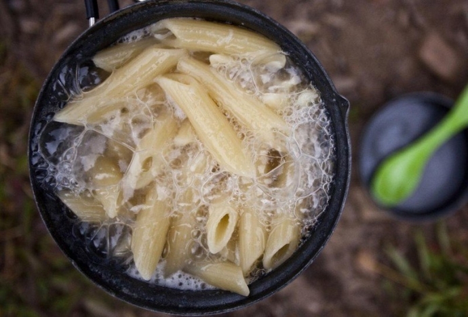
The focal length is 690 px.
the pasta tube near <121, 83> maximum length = 0.058 m.
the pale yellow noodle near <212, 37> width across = 0.012 m.
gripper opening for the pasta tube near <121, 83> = 0.011 m.
